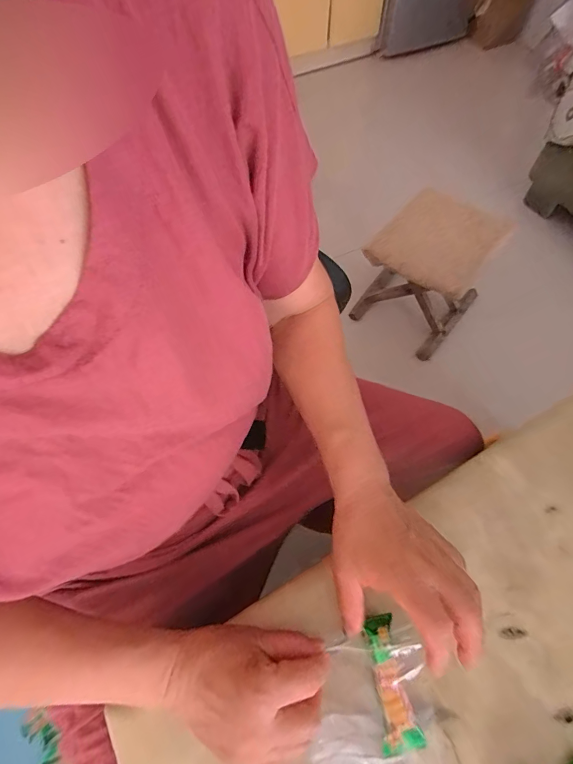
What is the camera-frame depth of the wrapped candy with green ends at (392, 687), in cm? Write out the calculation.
Opposite edges: (382, 614), (405, 754)
Real size across the line of sight ≈ 10.9 cm
Size in pixels = √((405 − 382)² + (754 − 614)²) = 142 px
Focal length ≈ 390 px
Depth = focal length × real size ÷ size in pixels = 390 × 10.9 ÷ 142 = 29.9 cm
